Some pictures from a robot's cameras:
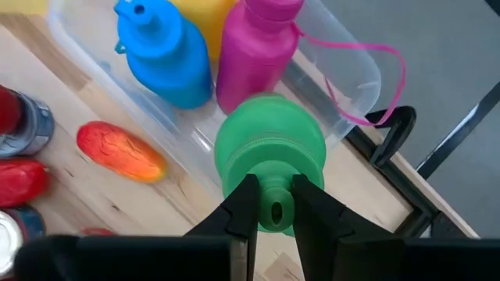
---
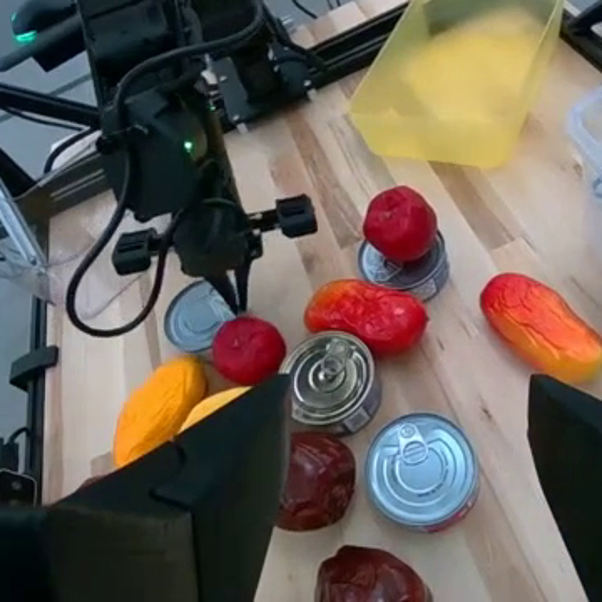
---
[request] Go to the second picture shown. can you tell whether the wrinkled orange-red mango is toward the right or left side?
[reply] right
